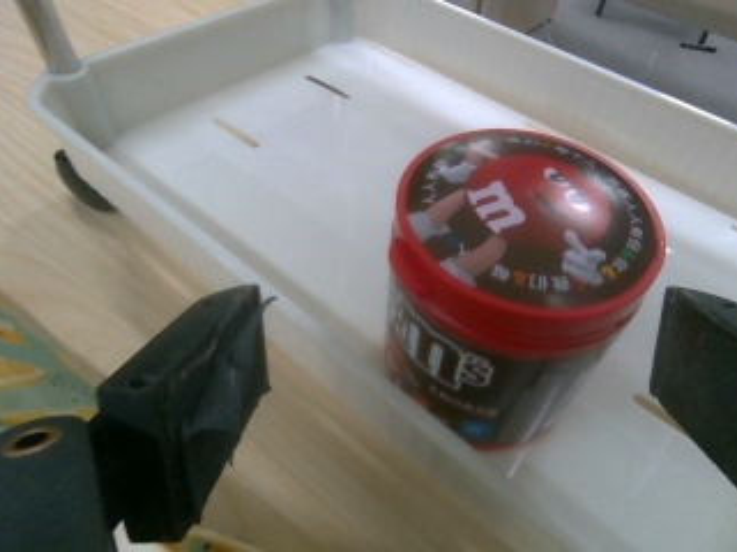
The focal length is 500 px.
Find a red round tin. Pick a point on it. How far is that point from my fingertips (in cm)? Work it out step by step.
Where the fingertips would meet: at (451, 305), depth ≈ 11.2 cm
Red round tin: at (526, 251), depth ≈ 11.0 cm
Ahead = object depth - fingertip depth = 11.0 - 11.2 = -0.2 cm
Right of the fingertips ≈ 1.6 cm
Down from the fingertips ≈ -1.2 cm
Distance = sqrt(ahead^2 + right^2 + down^2) = sqrt((-0.2)^2 + 1.6^2 + (-1.2)^2) = 2.0 cm
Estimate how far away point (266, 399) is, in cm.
20.0
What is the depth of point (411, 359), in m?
0.134
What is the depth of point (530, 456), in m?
0.162
